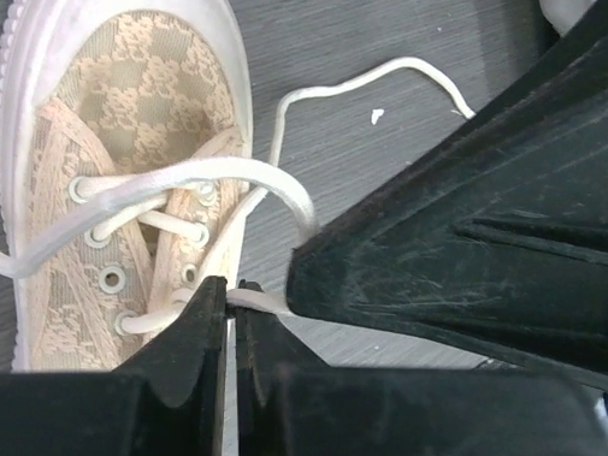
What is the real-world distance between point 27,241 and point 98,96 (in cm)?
5.4

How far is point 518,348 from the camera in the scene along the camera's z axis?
10.6 centimetres

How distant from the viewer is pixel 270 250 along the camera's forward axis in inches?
10.48

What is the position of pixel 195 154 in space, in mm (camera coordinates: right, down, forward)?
(-39, -26, 184)

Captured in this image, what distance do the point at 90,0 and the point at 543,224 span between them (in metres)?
0.139

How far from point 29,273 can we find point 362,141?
19.1 cm

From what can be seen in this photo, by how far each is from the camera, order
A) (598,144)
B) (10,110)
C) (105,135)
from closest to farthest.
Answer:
(598,144) → (10,110) → (105,135)

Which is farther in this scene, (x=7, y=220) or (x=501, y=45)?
(x=501, y=45)

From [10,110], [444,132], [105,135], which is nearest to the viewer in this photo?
[10,110]

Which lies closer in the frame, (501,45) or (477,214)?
(477,214)

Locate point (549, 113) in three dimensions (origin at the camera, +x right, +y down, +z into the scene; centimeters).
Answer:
(4.0, -1.9, 9.1)

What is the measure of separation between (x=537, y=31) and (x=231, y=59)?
0.862 feet

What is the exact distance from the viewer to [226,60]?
184mm

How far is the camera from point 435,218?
0.099 meters

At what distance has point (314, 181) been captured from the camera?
276 mm

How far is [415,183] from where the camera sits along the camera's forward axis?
0.327 ft

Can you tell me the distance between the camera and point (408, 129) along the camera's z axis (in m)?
0.310

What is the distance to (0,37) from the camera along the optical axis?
180 millimetres

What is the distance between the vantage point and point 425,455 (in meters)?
0.032

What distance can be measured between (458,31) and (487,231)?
0.257 meters

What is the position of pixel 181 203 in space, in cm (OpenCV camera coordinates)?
(-4.4, -0.9, 18.2)

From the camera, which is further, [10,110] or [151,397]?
[10,110]
